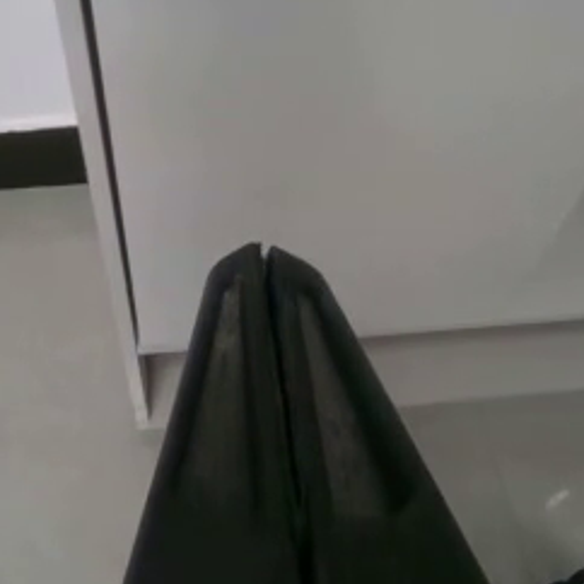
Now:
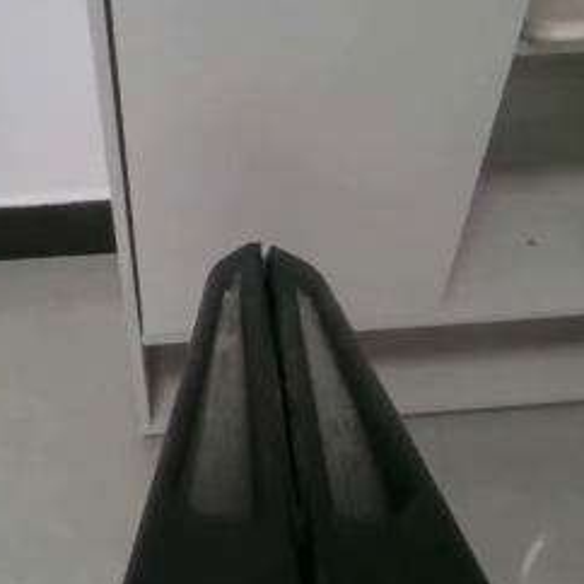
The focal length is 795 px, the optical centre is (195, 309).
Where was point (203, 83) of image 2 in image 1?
[220, 68]
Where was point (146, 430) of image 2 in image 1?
[143, 424]
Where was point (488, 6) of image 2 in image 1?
out of view
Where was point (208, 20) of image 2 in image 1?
out of view
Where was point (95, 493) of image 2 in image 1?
[81, 500]
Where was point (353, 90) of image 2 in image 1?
[438, 73]
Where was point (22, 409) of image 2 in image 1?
out of view
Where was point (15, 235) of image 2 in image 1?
out of view
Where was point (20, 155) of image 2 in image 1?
out of view
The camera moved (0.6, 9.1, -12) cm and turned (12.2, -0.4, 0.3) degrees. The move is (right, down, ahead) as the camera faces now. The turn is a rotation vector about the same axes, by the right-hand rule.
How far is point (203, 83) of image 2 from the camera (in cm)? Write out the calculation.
Same point in image 1: (220, 68)
Lens distortion: small
With the camera's turn undone = (220, 68) rotated by (-12.2, 0.4, -0.3) degrees = (224, 244)
Shift in y = 244 - 83 = 161 px
Pixels from centre = 244 - 309 = -65 px
Depth = (focal length × move down - pixels from centre × move ahead) / shift = (795 × 9.1 - (-65) × (-12)) / 161 = (7234.5 - 780) / 161 = 6454.5 / 161 = 40.1 cm
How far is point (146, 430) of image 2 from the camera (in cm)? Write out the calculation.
Same point in image 1: (143, 424)
Lens distortion: small
With the camera's turn undone = (143, 424) rotated by (-12.2, 0.4, -0.3) degrees = (147, 605)
Shift in y = 605 - 430 = 175 px
Pixels from centre = 605 - 309 = 296 px
Depth = (focal length × move down - pixels from centre × move ahead) / shift = (795 × 9.1 - 296 × (-12)) / 175 = (7234.5 - (-3552)) / 175 = 10786.5 / 175 = 61.6 cm
